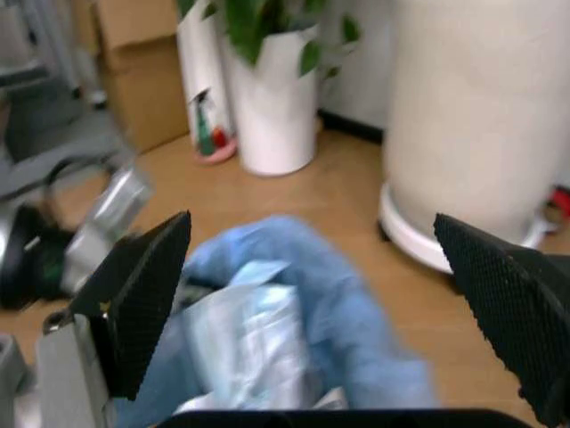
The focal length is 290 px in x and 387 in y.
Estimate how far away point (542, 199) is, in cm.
63.3
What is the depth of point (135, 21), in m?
1.25
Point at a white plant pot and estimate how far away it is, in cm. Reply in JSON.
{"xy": [273, 102], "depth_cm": 108.4}
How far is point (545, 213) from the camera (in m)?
0.86
